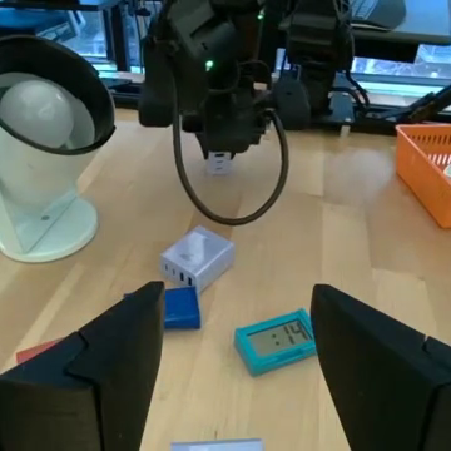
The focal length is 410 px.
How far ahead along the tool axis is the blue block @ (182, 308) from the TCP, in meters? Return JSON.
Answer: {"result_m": 0.194}
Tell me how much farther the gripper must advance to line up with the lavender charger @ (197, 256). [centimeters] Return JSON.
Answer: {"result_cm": 23.9}
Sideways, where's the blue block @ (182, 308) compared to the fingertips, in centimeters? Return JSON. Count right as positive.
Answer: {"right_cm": -2.5}
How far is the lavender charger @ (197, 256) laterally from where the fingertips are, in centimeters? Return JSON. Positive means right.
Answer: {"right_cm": -1.3}
